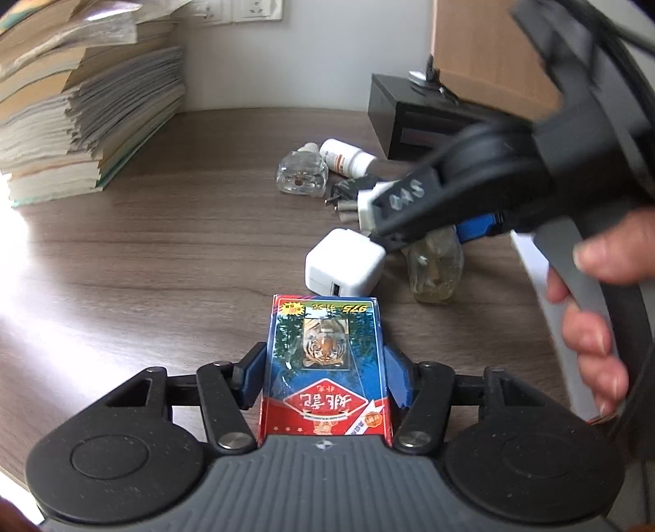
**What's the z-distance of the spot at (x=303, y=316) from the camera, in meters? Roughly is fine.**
It's roughly 0.15 m from the lens.

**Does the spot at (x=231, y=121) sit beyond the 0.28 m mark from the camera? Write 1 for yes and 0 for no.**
1

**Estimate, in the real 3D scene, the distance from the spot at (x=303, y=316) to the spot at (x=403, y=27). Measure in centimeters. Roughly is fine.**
Just about 52 cm.

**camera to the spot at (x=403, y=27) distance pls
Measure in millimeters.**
It's roughly 372 mm from the lens.

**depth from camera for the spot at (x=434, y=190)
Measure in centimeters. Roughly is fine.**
It's roughly 10 cm from the lens.

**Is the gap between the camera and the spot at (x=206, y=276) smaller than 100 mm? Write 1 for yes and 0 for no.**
0

